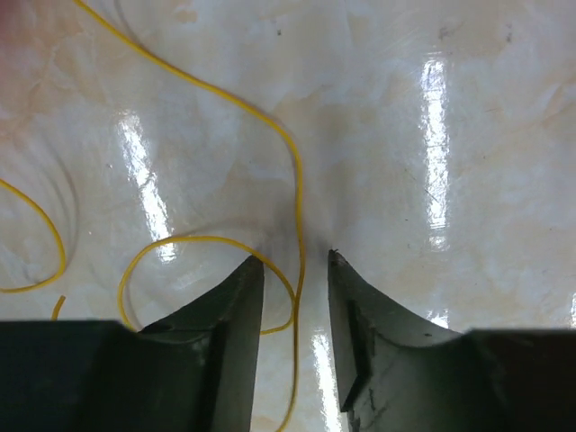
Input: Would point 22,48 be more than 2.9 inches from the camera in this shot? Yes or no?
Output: Yes.
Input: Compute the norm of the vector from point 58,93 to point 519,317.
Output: 216 millimeters.
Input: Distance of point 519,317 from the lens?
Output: 163 millimeters.
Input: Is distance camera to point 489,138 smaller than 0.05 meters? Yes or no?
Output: No.
